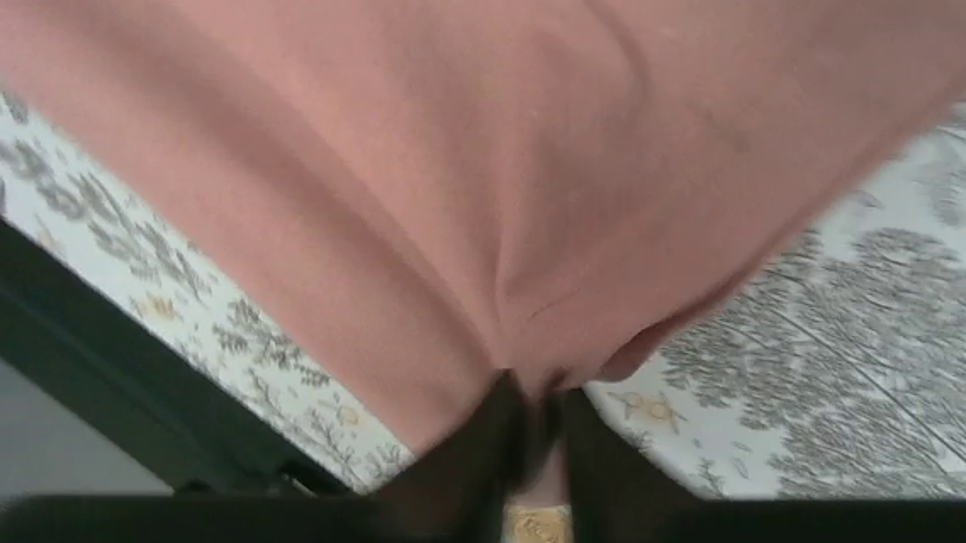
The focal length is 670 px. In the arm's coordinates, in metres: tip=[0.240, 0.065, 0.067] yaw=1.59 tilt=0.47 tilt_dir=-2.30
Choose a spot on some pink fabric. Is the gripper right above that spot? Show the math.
Pink fabric: pixel (481, 126)
Where the gripper would land: (573, 323)
Error right in the picture ≈ -0.033 m
Error up in the picture ≈ 0.041 m
Picture right, in the arm's axes = (cos(yaw), sin(yaw)) = (cos(1.59), sin(1.59)) = (-0.019, 1.000)
Picture up, in the arm's axes = (-sin(yaw), cos(yaw)) = (-1.000, -0.019)
Move = error right × picture right + error up × picture up = -0.033 × (-0.019, 1.000) + 0.041 × (-1.000, -0.019) = (-0.040, -0.034) m
New position = tip + move = (0.240, 0.065) + (-0.040, -0.034) = (0.200, 0.031) m
Length of the move = √((-0.040)² + (-0.034)²) = 0.052 m
Lined up (within 0.02 m)? 0.052 ≥ 0.02, so no
